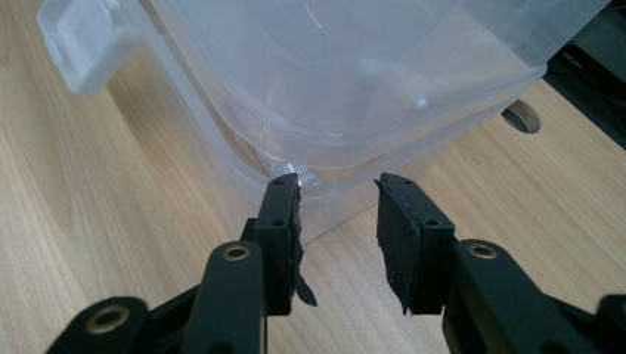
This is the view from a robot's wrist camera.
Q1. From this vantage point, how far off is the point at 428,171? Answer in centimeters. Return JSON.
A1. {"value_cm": 26.8}

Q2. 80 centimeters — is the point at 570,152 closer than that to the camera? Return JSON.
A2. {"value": true}

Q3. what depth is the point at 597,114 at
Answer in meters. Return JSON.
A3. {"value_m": 1.516}

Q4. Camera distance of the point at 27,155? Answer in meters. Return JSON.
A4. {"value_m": 0.202}

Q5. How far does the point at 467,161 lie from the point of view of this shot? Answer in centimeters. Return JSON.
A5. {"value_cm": 28.4}

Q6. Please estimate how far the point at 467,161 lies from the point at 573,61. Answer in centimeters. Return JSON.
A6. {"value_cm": 191.0}

